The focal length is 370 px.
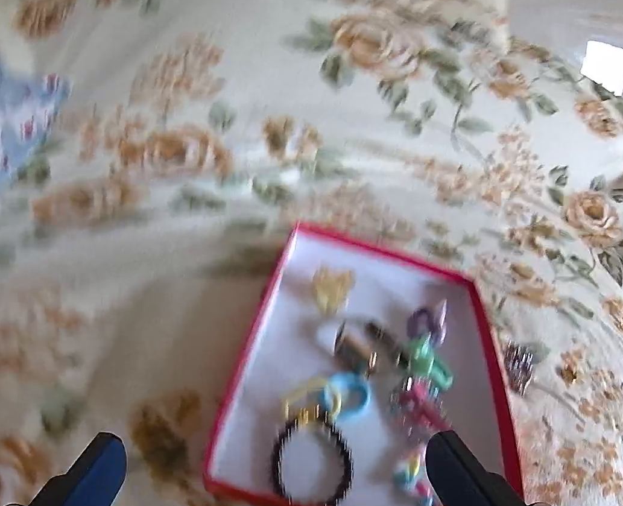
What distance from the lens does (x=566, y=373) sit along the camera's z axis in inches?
14.15

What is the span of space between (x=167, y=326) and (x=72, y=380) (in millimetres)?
95

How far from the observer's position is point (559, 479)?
9.23 inches

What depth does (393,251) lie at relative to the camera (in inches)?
16.66

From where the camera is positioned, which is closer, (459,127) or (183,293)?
(183,293)

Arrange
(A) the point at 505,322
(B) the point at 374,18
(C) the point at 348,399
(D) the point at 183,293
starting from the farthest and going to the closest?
(B) the point at 374,18, (A) the point at 505,322, (D) the point at 183,293, (C) the point at 348,399

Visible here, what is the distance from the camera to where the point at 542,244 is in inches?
23.40

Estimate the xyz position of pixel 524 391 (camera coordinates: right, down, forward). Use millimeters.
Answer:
(226, 130, 323)

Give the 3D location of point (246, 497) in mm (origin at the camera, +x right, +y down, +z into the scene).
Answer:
(-36, 138, 179)

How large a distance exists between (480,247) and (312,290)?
0.318m

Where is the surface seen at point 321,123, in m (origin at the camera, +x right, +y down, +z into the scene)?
(0.020, -0.224, 0.617)

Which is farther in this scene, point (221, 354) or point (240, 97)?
point (240, 97)

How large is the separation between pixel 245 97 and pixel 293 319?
16.44 inches

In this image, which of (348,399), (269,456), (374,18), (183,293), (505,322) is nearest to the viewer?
(269,456)

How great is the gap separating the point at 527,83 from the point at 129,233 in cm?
74.2

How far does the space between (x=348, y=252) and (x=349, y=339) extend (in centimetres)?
15.1

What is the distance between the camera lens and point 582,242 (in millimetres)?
640

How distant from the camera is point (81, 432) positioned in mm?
209

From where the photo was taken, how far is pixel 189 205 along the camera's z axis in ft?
1.567

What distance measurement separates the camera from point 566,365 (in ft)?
1.214

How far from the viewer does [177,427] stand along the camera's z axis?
222 mm

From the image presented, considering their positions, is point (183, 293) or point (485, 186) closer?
point (183, 293)

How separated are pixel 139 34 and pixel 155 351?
0.543m
